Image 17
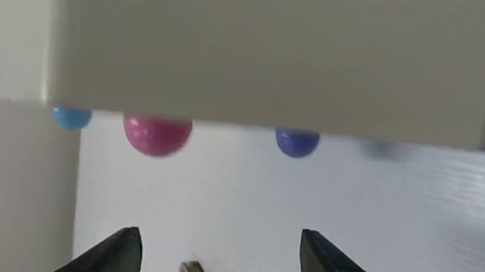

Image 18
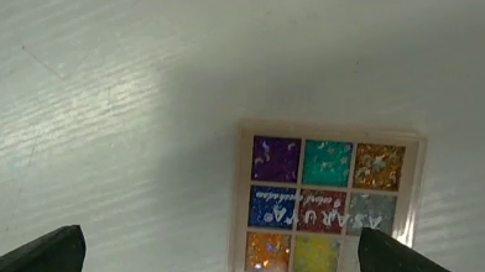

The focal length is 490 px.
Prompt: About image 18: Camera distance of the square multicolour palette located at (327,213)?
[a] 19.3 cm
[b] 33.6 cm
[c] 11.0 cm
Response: a

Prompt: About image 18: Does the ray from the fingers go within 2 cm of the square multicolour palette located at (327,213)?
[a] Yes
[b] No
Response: b

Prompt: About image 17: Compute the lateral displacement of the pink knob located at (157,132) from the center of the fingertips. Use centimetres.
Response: 1.6 cm left

